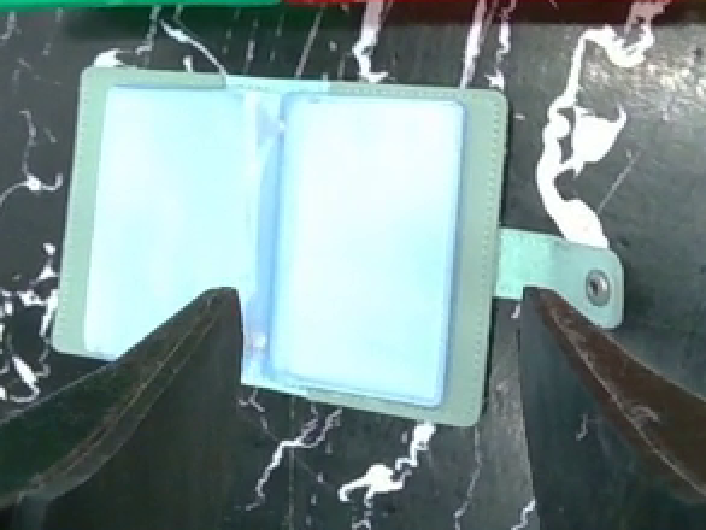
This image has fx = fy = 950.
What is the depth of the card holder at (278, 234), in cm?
30.8
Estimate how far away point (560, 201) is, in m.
0.291
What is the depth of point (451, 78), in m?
0.304
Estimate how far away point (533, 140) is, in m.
0.294
